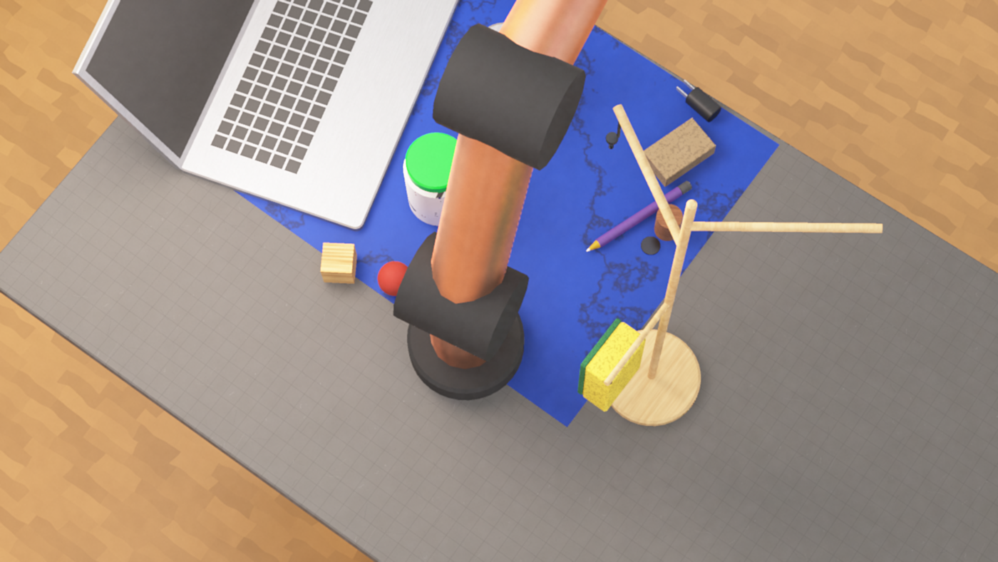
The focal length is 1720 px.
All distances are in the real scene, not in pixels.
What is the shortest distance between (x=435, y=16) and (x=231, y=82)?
0.26 meters

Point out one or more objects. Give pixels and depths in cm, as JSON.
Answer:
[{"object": "marker", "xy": [639, 217], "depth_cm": 200.5}, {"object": "jar", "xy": [428, 175], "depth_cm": 192.0}]

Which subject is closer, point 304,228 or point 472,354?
point 472,354

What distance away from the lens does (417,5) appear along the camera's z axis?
82.83 inches

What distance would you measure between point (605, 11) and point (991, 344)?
52.18 inches

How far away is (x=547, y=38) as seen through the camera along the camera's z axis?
5.208 feet

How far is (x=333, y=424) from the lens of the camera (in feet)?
6.36

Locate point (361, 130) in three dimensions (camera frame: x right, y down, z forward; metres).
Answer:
(-0.164, -0.179, 2.048)

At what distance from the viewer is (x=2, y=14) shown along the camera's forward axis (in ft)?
10.23

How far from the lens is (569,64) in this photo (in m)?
1.58

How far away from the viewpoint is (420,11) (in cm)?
210.1

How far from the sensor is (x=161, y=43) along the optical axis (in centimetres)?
196.9

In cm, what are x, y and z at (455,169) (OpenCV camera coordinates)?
(-4.1, -10.7, 165.1)

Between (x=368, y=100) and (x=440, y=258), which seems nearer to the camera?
(x=440, y=258)

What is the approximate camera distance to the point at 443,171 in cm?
192.1

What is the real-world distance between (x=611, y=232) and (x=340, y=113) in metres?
0.35

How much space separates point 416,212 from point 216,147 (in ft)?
0.84

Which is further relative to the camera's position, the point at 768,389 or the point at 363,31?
the point at 363,31
